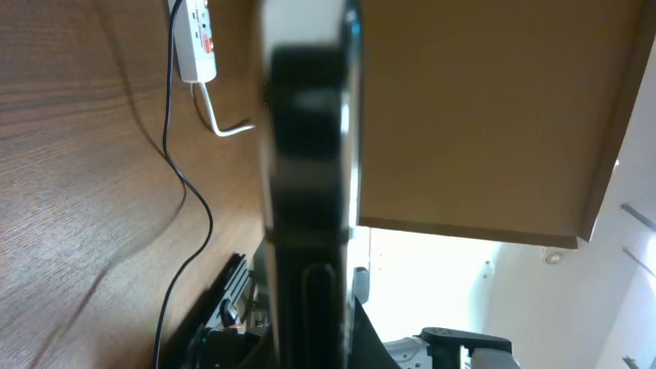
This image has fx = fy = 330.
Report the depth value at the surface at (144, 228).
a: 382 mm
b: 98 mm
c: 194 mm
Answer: a
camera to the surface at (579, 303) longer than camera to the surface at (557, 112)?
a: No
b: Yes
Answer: b
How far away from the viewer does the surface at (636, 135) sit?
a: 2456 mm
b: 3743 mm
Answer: a
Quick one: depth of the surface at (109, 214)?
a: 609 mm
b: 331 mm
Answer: b
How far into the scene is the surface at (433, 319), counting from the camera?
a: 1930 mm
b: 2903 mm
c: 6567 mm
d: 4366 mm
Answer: b
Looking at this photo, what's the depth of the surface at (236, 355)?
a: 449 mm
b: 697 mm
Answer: a
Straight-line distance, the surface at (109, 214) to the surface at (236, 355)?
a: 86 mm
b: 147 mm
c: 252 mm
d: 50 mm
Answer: c
